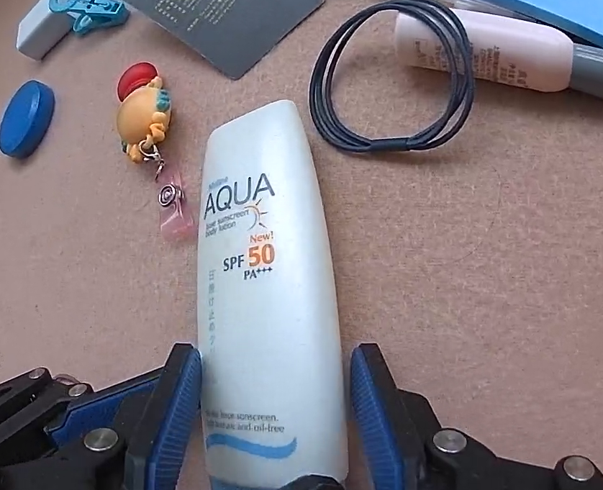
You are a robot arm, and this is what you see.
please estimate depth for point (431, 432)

about 8.4 cm

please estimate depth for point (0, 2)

about 33.6 cm

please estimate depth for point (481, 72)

about 11.7 cm

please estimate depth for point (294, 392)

about 10.3 cm

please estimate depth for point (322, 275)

about 11.3 cm

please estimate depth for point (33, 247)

about 21.0 cm

